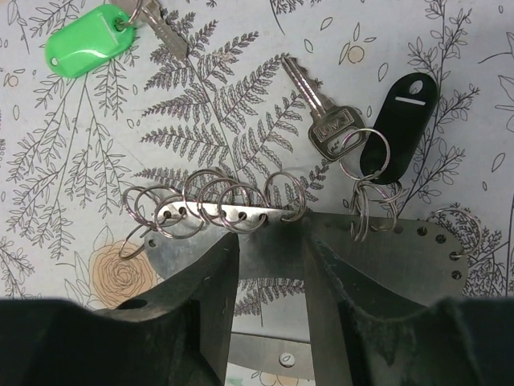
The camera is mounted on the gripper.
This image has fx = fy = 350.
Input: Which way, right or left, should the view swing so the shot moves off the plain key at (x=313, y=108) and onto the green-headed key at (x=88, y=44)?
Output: left
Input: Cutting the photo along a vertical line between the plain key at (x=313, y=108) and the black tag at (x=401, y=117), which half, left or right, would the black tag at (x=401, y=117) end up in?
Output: right
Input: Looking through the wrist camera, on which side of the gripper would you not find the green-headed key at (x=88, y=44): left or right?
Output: right
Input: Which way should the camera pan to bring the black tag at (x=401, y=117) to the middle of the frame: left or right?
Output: right
